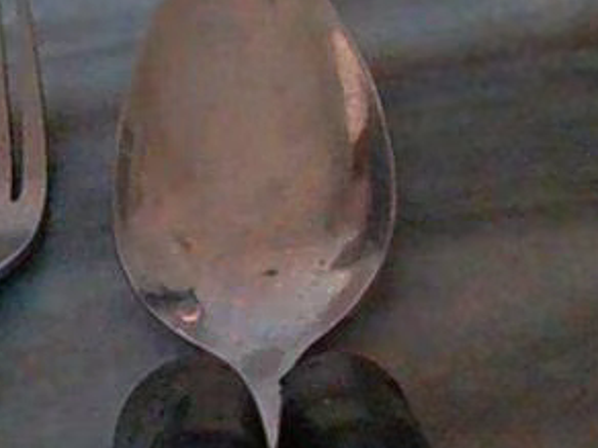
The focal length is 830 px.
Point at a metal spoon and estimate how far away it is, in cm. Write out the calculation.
Location: (252, 187)
Endpoints: (161, 320), (338, 19)
Span in the image = sqrt((338 - 161)**2 + (320 - 19)**2) = 349 px
True span ~ 5.4 cm
Depth = focal length * true span / span in the image = 830 * 5.4 / 349 = 12.8 cm
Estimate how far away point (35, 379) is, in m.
0.12
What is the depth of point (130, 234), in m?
0.13
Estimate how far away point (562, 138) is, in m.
0.13
